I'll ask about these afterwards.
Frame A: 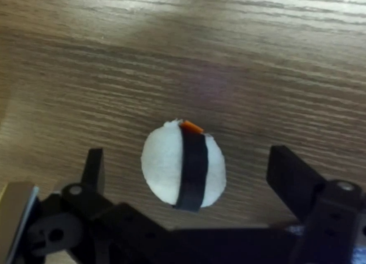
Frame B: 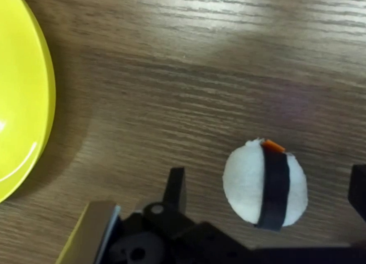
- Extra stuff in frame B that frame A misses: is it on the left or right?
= left
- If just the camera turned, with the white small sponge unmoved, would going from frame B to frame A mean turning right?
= yes
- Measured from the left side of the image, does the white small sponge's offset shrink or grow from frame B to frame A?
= shrink
